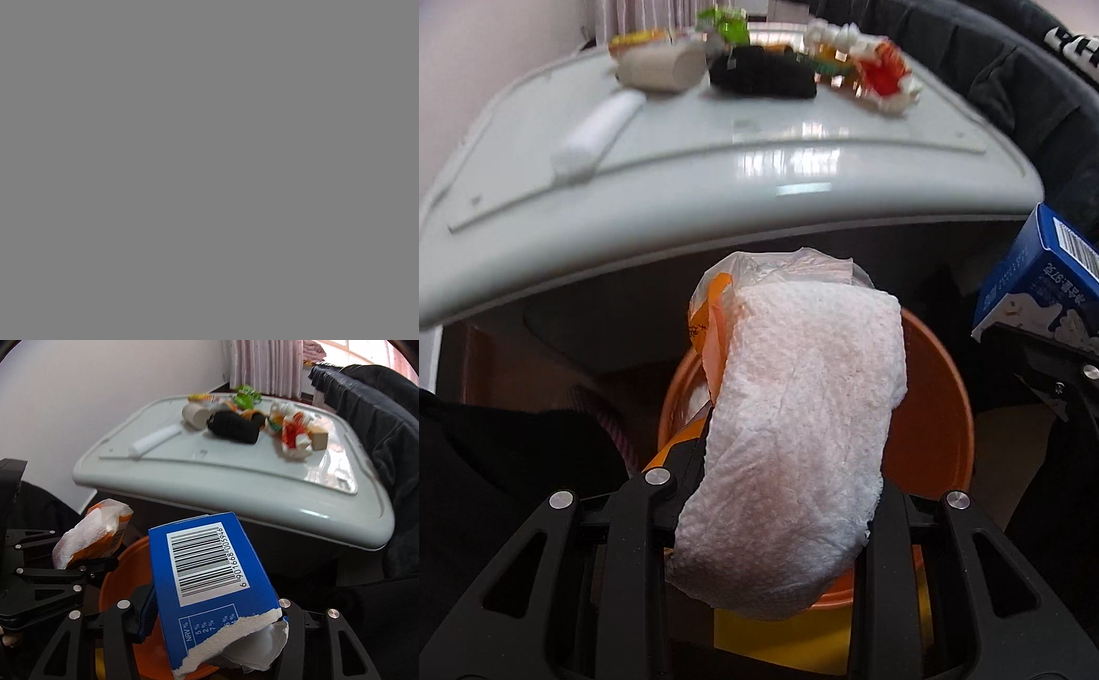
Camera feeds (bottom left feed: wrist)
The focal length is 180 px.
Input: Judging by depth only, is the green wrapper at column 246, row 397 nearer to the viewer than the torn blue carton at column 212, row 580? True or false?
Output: false
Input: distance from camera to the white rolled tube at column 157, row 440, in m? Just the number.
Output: 0.308
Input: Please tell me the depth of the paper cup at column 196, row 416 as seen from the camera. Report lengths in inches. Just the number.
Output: 12.2
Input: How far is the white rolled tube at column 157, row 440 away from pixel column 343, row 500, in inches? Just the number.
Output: 12.8
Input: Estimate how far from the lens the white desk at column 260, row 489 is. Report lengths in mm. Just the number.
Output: 207
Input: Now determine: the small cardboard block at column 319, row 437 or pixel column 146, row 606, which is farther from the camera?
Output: small cardboard block at column 319, row 437
